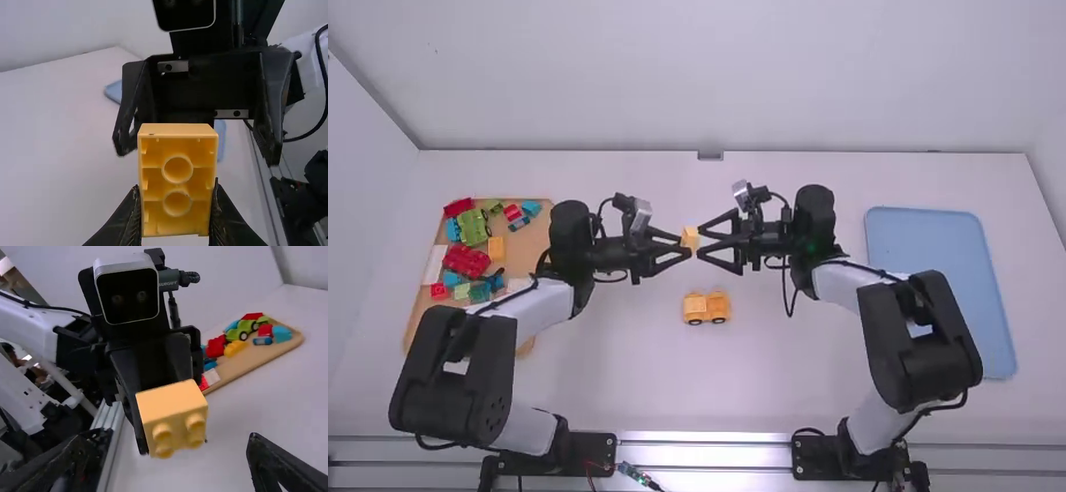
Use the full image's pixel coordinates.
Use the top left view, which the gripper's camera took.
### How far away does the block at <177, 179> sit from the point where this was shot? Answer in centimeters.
8.2cm or so.

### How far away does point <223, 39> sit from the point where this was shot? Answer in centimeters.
14.7cm or so.

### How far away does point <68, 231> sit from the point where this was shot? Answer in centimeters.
25.5cm or so.

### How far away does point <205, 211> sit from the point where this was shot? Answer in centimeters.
8.2cm or so.

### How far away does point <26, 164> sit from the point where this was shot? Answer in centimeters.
29.9cm or so.

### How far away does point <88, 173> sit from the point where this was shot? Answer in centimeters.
33.6cm or so.

